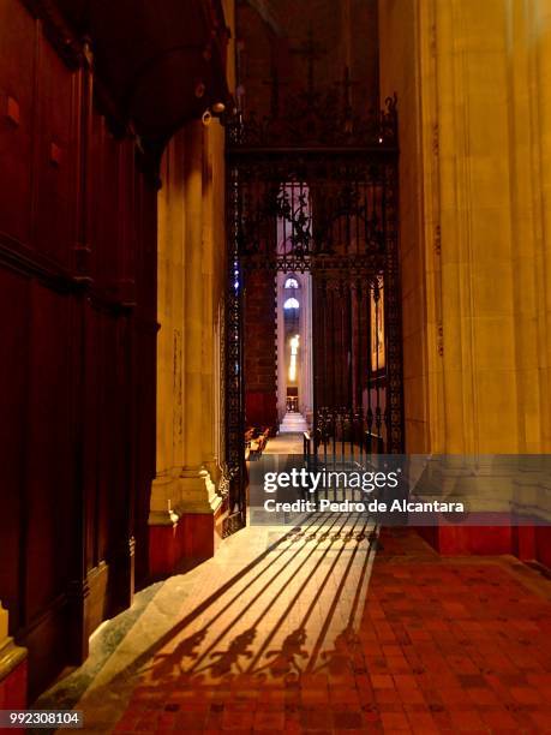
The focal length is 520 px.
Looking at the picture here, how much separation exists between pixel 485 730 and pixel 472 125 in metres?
5.33

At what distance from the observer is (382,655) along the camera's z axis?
3172 millimetres

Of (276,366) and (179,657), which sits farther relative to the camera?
(276,366)

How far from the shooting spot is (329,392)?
46.3 ft

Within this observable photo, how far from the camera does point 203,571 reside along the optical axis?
4.77 meters

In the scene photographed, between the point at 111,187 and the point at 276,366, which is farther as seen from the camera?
the point at 276,366

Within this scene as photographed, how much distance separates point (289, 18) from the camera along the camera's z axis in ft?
45.2

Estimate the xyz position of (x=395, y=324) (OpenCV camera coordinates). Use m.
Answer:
(1.54, -0.55, 6.71)

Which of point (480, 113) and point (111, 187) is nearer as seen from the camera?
point (111, 187)

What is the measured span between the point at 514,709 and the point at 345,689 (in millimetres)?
832

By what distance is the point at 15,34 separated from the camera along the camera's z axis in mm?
2689

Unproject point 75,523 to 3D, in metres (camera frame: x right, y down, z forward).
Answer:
(-1.22, 0.95, 3.19)

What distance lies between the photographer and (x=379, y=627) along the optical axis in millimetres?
3588

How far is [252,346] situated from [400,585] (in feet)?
48.1

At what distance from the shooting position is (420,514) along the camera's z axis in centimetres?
571

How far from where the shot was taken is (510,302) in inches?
212

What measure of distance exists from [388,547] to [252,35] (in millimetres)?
13995

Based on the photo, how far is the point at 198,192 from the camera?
5.43m

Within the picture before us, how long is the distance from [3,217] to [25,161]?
1.40 ft

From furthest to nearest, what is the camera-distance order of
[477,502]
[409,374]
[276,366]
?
[276,366], [409,374], [477,502]

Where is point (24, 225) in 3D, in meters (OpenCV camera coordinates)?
(-1.30, -0.74, 2.72)

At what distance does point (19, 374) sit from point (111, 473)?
56.0 inches

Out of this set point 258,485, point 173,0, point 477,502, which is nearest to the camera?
point 173,0
